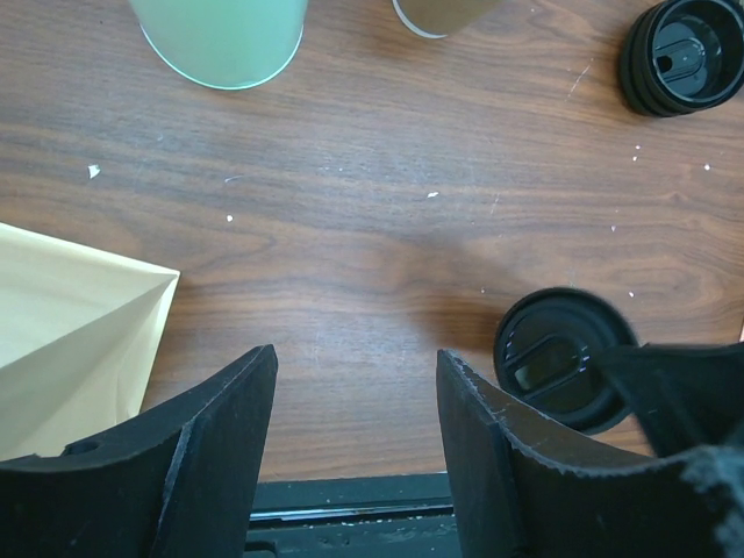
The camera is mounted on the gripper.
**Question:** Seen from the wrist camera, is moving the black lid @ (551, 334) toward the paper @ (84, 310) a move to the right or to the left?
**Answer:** left

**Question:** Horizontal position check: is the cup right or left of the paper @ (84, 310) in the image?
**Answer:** right

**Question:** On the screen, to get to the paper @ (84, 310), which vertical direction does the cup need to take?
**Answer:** down

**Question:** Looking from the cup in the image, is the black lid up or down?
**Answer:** down

